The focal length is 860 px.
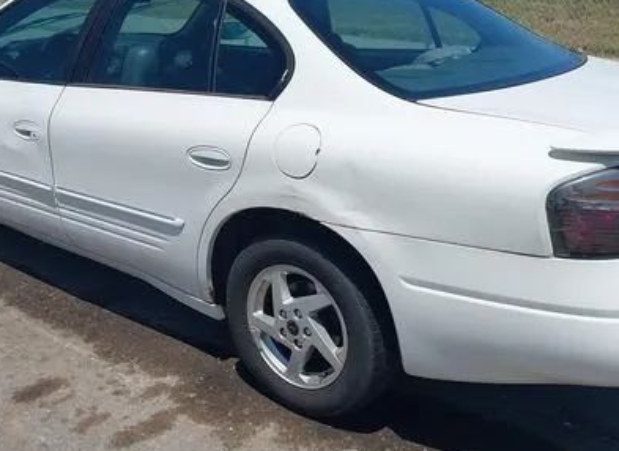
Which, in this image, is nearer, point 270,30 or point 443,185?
point 443,185

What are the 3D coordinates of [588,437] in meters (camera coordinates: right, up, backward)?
(0.99, -0.75, -3.05)

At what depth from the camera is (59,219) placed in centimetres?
388

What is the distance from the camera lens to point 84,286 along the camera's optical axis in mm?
4374

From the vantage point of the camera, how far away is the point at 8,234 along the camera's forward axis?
512 centimetres

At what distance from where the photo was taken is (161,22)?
3.77 m

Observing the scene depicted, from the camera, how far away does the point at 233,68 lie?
10.6 feet

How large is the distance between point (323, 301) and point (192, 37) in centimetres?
124

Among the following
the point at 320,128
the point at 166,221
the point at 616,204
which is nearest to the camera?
the point at 616,204

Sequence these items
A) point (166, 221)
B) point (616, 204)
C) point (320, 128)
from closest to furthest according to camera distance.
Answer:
point (616, 204) → point (320, 128) → point (166, 221)

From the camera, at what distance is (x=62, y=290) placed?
432 cm

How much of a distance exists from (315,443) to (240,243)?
2.56 feet

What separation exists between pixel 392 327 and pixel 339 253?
0.31 meters

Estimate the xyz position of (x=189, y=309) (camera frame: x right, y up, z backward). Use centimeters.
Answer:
(-57, -40, -412)

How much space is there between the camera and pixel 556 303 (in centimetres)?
245

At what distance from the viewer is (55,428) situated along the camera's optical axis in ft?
10.2

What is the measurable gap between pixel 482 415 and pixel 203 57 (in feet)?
5.70

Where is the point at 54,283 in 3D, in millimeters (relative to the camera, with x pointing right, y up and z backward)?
(-1310, -295, -4418)

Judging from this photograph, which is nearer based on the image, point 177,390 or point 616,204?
point 616,204

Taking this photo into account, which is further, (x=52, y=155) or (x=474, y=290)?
(x=52, y=155)

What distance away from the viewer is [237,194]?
9.97 feet

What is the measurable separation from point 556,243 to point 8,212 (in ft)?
9.23

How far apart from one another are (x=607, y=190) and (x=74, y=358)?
231 cm
